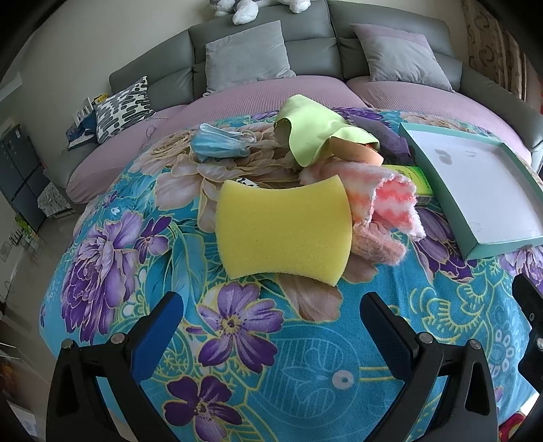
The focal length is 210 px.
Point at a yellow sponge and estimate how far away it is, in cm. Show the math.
Position in the image: (298, 231)
Endpoints: (216, 236), (352, 229)
Span in pixels = sqrt((352 - 216)^2 + (236 - 229)^2) = 136 px
Real span: about 9.7 cm
Distance = focal length * real span / span in pixels = 210 * 9.7 / 136 = 15.0 cm
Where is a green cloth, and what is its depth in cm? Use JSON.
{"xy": [312, 123], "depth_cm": 20.7}
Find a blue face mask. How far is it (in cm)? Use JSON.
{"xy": [212, 141], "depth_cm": 29.2}
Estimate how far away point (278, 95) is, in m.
0.52
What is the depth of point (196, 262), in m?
0.20
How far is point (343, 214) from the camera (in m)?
0.13
